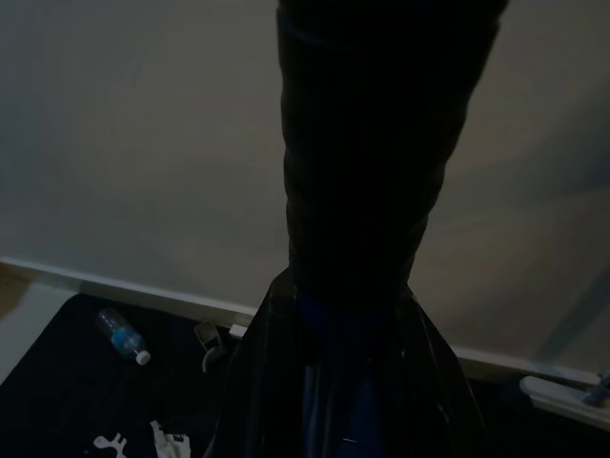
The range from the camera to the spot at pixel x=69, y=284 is 106.1 centimetres.
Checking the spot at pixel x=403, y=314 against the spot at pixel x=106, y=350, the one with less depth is the spot at pixel x=403, y=314.
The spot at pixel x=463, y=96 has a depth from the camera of 6.2 centimetres.
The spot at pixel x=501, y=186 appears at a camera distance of 42.4 centimetres.
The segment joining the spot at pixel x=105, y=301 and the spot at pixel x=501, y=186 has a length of 101.1 centimetres.
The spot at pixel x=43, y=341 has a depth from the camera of 99.3 centimetres.
